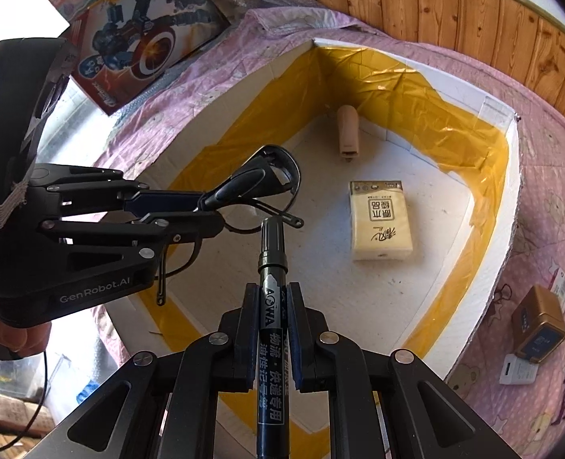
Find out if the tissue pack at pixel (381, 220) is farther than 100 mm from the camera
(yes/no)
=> Yes
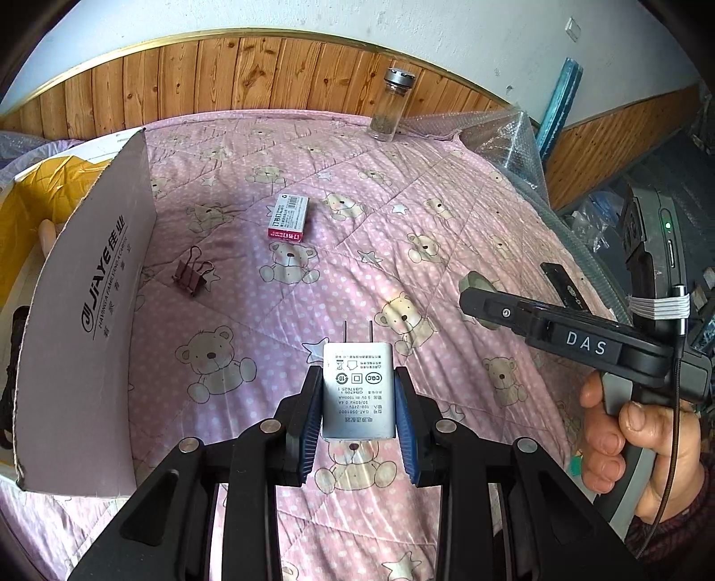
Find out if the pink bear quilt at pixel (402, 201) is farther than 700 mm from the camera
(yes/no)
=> No
